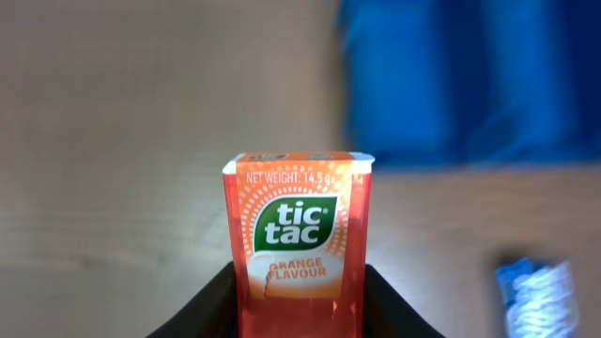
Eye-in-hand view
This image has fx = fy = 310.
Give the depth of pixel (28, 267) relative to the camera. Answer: 24.4 cm
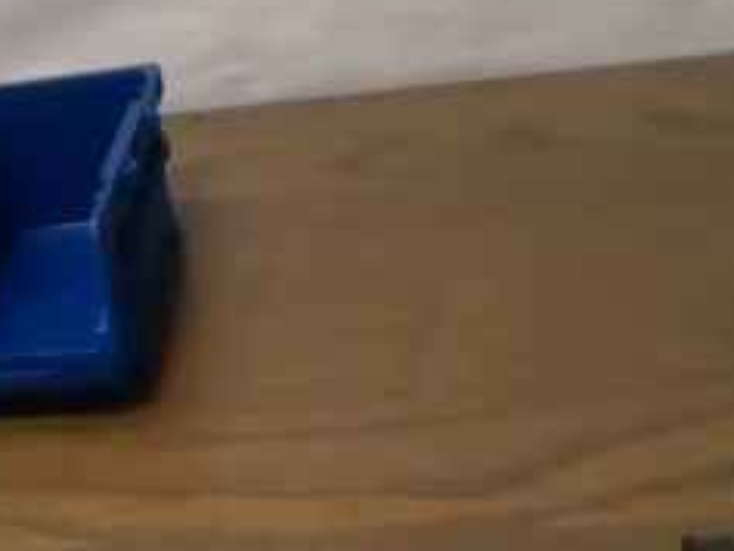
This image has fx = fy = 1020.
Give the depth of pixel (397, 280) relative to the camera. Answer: 44.4 cm
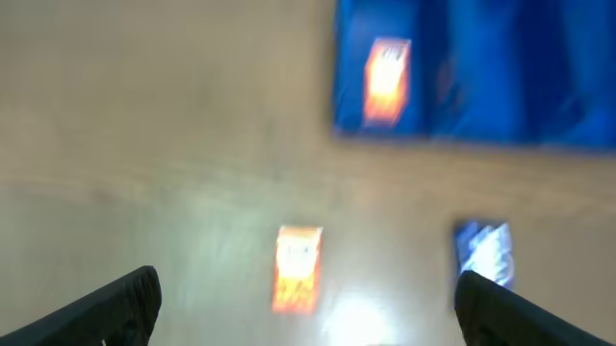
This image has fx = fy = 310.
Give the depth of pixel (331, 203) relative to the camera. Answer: 29.0 cm
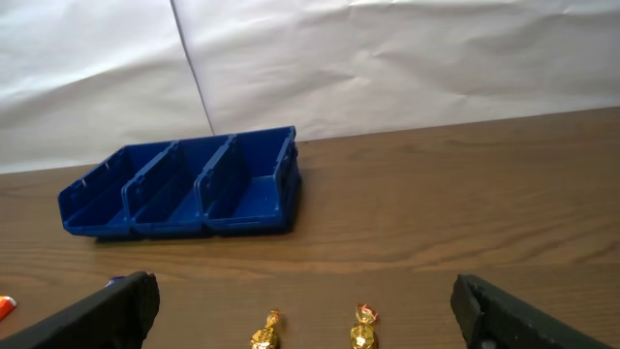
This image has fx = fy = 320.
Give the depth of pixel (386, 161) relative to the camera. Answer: 50.6 cm
